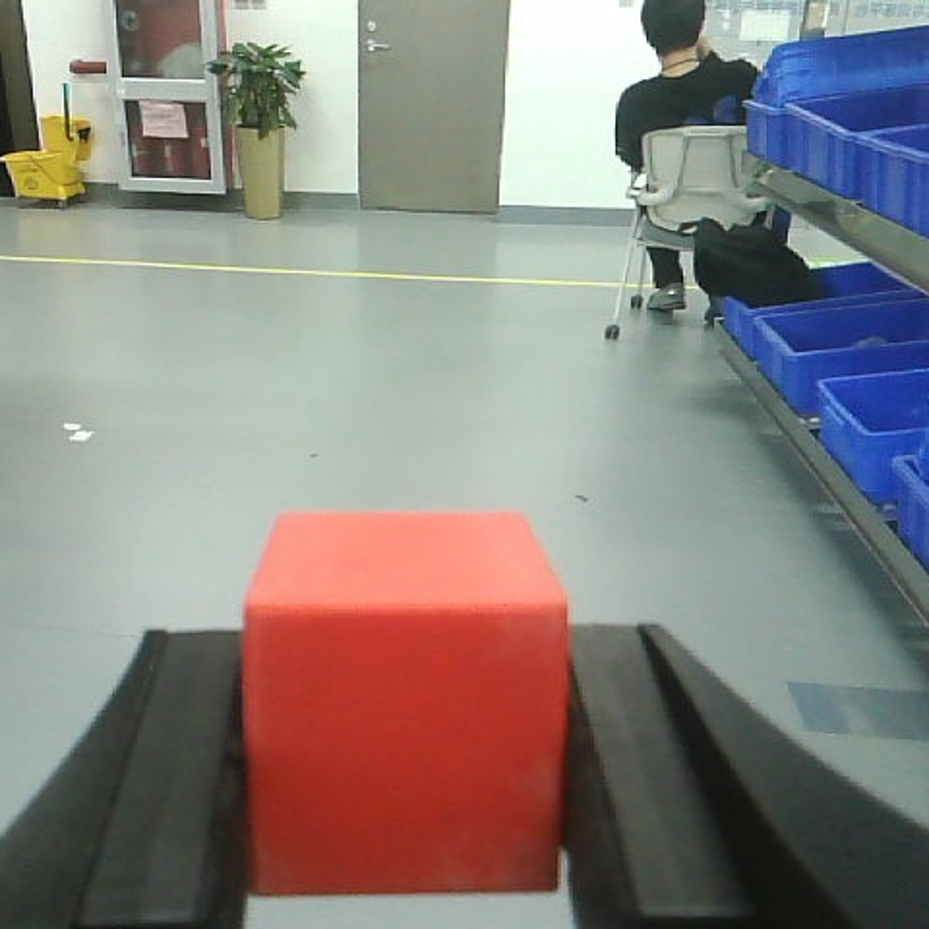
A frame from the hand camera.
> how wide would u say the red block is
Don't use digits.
Thirty-two millimetres.
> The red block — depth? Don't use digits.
Ninety-two millimetres.
